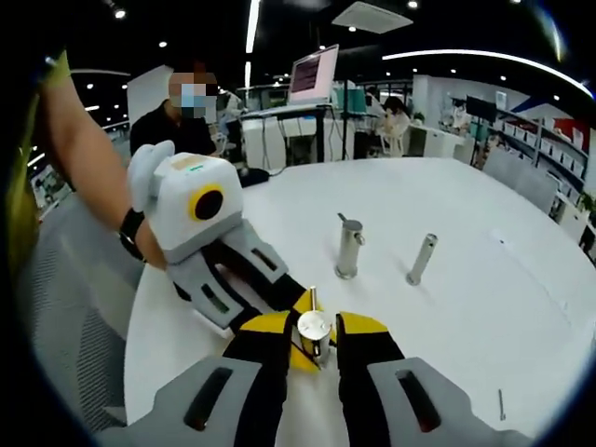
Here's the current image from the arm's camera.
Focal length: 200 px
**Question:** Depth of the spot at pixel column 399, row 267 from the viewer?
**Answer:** 21.7cm or so.

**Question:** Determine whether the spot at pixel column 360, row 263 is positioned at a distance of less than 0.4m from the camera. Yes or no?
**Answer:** yes

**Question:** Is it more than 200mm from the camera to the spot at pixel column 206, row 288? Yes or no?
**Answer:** no

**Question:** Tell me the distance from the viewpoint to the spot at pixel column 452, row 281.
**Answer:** About 18.9cm.

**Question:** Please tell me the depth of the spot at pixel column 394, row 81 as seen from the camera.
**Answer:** Approximately 436.9cm.

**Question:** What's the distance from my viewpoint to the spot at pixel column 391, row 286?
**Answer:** It's 19.5cm away.

